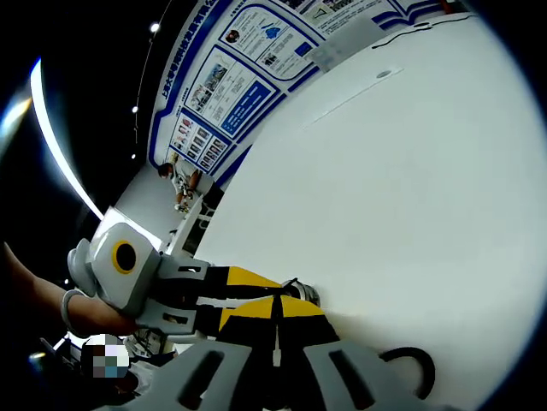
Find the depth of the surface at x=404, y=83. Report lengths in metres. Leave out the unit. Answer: 0.181
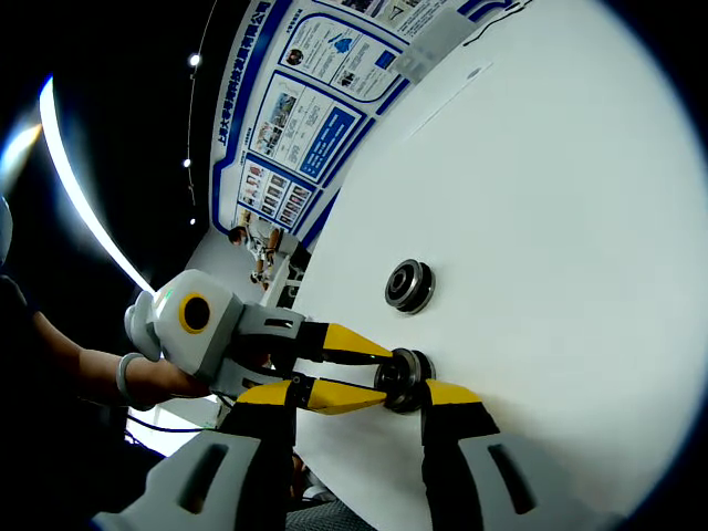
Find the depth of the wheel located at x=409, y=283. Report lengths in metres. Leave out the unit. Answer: 0.172
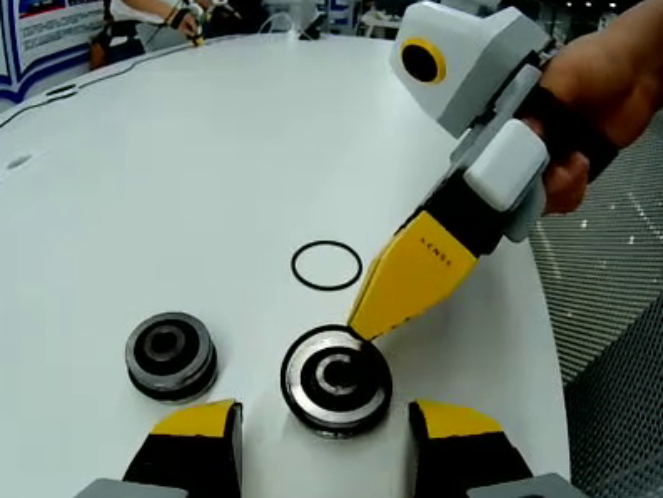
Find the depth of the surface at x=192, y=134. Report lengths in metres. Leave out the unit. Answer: 0.383
